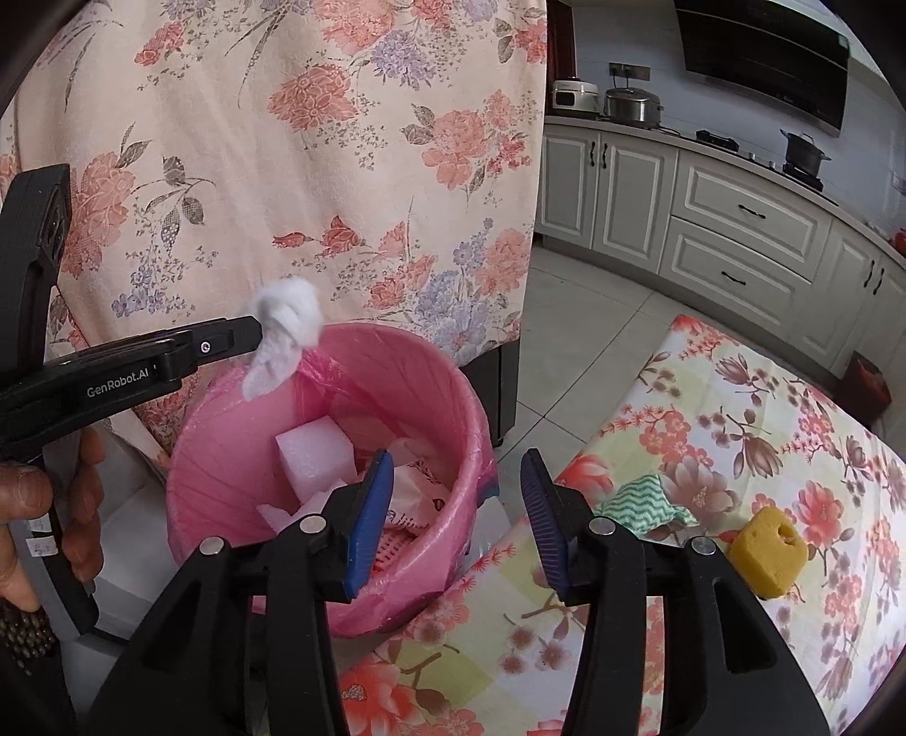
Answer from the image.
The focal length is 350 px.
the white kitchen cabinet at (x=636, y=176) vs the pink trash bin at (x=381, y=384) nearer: pink trash bin
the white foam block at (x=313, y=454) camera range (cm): 30
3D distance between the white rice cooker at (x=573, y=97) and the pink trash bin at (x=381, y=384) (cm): 187
